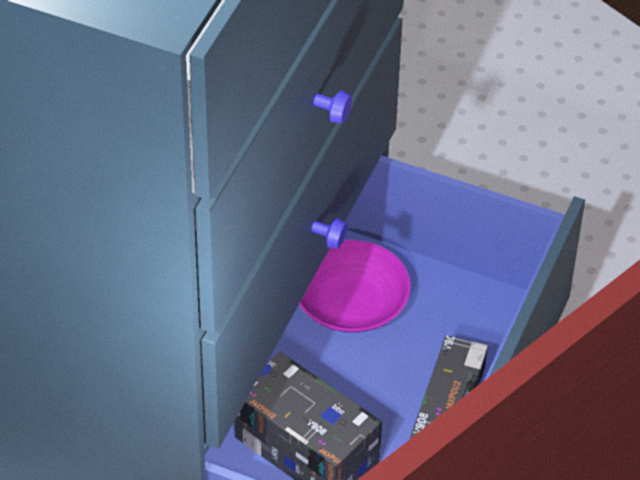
distance from the box seen at column 307, row 425 to the bowl seen at column 357, row 288, in m?
0.24

distance from pixel column 174, row 30 to pixel column 550, row 403, in m?
0.38

distance from pixel column 238, row 429 to pixel column 438, row 328, in m?
0.24

distance from pixel column 273, row 433 to pixel column 112, row 155, in m?
0.50

I need to know which is nearer the camera, pixel column 550, row 403 or pixel column 273, row 433.
pixel column 550, row 403

How much depth separates pixel column 112, row 155 from pixel column 238, row 429, in m?
0.46

pixel column 174, row 30 vs pixel column 438, row 328, which is further away
pixel column 438, row 328

Check: the box seen at column 307, row 425 nearer than 2.8 m to camera?
yes

